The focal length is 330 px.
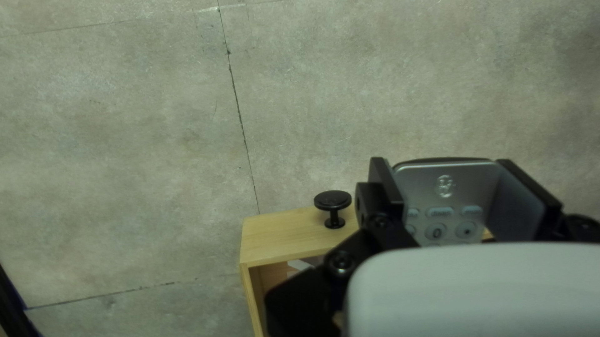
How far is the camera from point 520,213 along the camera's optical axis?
0.428 feet

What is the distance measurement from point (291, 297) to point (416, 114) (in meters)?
0.332

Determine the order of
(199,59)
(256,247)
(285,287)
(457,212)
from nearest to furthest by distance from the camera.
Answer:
(285,287) → (457,212) → (256,247) → (199,59)

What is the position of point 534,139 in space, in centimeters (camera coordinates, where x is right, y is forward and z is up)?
(28.8, 41.2, 3.5)

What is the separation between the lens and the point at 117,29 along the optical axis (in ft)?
1.035

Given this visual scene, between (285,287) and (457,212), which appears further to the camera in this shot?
(457,212)

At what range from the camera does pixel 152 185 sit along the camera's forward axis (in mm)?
379

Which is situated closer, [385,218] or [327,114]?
[385,218]

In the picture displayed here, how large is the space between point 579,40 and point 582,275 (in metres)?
0.421

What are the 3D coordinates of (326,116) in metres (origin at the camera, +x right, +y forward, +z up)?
(0.029, 0.371, 0.058)

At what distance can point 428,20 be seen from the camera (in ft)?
1.129

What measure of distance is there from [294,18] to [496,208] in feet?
0.861

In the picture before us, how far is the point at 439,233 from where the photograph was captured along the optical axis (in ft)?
0.541

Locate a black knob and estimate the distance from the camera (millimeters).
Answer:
(333,208), 260 millimeters

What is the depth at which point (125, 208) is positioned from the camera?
1.265ft

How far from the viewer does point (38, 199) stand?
0.370 meters

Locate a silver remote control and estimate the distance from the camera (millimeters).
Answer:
(445, 187), 156 millimeters

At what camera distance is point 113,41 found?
31.9 centimetres

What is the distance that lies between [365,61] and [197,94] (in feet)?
0.583
